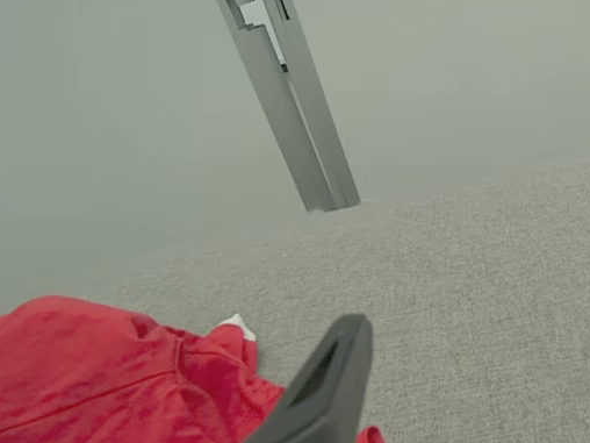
[request] Find the depth of the spot at pixel [51, 204].
[reply] Somewhere near 862mm.
[request] I want to know how far the spot at pixel [517, 242] is from the spot at pixel [196, 138].
[reply] Straight line: 538mm.
[request] I'd like to know the distance between the spot at pixel [37, 242] and the spot at pixel [51, 204].
[reply] About 69mm, straight-line.
[request] What's the straight distance from the spot at pixel [359, 4] over to the spot at pixel [311, 123]?
[reply] The distance is about 150mm.
[request] Work out which of the spot at pixel [37, 242] and the spot at pixel [517, 242] is closer to the camera.
[reply] Should be the spot at pixel [517, 242].
[request] Which object has the greater depth, the spot at pixel [87, 243] or the spot at pixel [311, 123]?
[reply] The farther one is the spot at pixel [87, 243].
